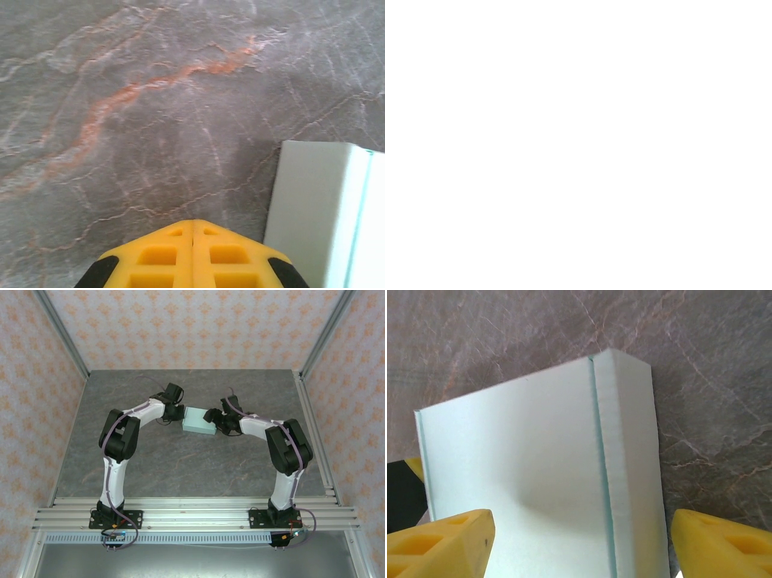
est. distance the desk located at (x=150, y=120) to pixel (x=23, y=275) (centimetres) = 8
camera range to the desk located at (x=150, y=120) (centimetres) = 10
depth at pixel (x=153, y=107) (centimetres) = 10
